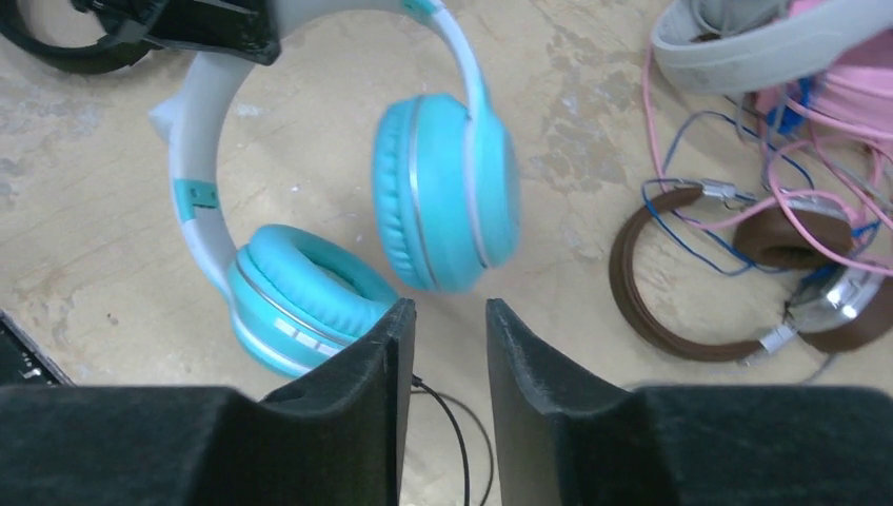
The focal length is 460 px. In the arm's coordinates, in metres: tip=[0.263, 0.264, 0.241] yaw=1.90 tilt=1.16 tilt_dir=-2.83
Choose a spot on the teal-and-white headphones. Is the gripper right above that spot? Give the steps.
Teal-and-white headphones: at (444, 169)
Where the gripper would land: (436, 353)
Offset right in the image ≈ -0.002 m
Offset up in the image ≈ 0.057 m
Image right, in the arm's axes = (cos(yaw), sin(yaw)) = (cos(1.90), sin(1.90)) = (-0.323, 0.946)
Image up, in the arm's axes = (-sin(yaw), cos(yaw)) = (-0.946, -0.323)
Move = offset right · image right + offset up · image up = -0.002 · (-0.323, 0.946) + 0.057 · (-0.946, -0.323) = (-0.053, -0.020) m
Goal = tip + move = (0.263, 0.264) + (-0.053, -0.020) = (0.210, 0.244) m
Length of the move = √((-0.053)² + (-0.020)²) = 0.057 m
Lined up (within 0.02 m)? 0.057 ≥ 0.02, so no
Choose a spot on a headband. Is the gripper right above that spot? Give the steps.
Headband: at (754, 60)
Where the gripper would land: (436, 353)
Offset right in the image ≈ 0.224 m
Offset up in the image ≈ 0.201 m
Image right, in the arm's axes = (cos(yaw), sin(yaw)) = (cos(1.90), sin(1.90)) = (-0.323, 0.946)
Image up, in the arm's axes = (-sin(yaw), cos(yaw)) = (-0.946, -0.323)
Move = offset right · image right + offset up · image up = 0.224 · (-0.323, 0.946) + 0.201 · (-0.946, -0.323) = (-0.262, 0.147) m
Goal = tip + move = (0.263, 0.264) + (-0.262, 0.147) = (0.001, 0.411) m
Length of the move = √((-0.262)² + 0.147²) = 0.300 m
Lined up (within 0.02 m)? 0.300 ≥ 0.02, so no
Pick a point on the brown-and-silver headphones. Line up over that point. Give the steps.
Brown-and-silver headphones: at (838, 306)
Where the gripper would land: (436, 353)
Offset right in the image ≈ 0.309 m
Offset up in the image ≈ 0.034 m
Image right, in the arm's axes = (cos(yaw), sin(yaw)) = (cos(1.90), sin(1.90)) = (-0.323, 0.946)
Image up, in the arm's axes = (-sin(yaw), cos(yaw)) = (-0.946, -0.323)
Move = offset right · image right + offset up · image up = 0.309 · (-0.323, 0.946) + 0.034 · (-0.946, -0.323) = (-0.132, 0.281) m
Goal = tip + move = (0.263, 0.264) + (-0.132, 0.281) = (0.131, 0.545) m
Length of the move = √((-0.132)² + 0.281²) = 0.310 m
Lined up before moving (within 0.02 m)? 0.310 ≥ 0.02, so no
